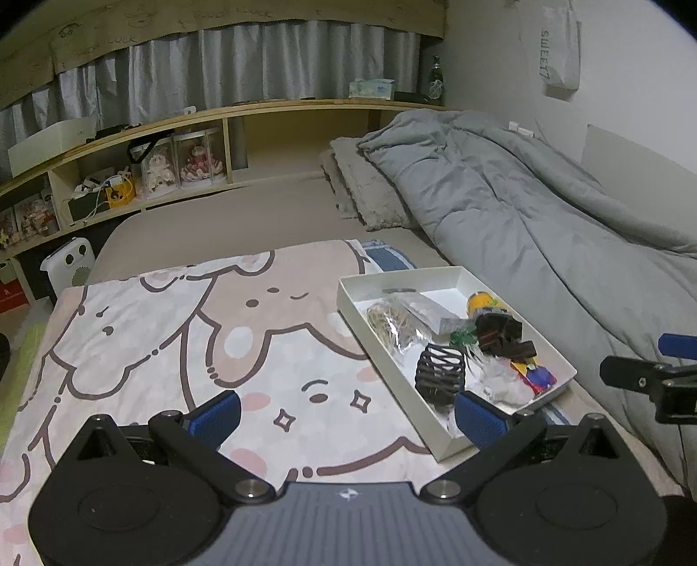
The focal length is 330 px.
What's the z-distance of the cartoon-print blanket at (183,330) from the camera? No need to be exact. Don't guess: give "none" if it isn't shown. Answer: 49 cm.
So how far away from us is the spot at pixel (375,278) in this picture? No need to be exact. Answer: 55 cm.
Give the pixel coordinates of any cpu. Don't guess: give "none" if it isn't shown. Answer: none
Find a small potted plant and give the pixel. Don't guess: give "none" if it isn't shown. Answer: none
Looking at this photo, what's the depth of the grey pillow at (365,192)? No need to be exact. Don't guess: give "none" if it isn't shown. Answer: 86 cm.
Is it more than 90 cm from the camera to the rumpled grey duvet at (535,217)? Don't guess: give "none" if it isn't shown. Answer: Nope.
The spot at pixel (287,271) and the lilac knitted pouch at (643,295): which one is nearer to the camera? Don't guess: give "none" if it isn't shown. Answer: none
